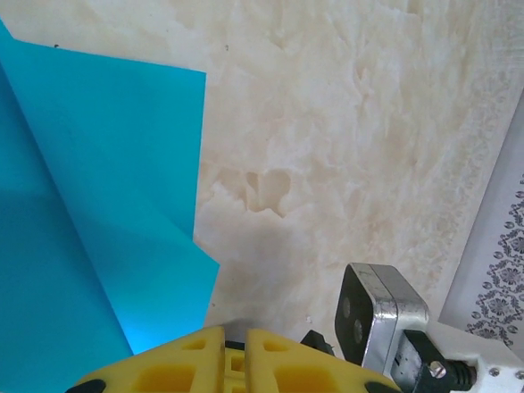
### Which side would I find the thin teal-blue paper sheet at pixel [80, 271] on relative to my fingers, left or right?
left

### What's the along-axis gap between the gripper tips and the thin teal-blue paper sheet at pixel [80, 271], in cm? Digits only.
4.0

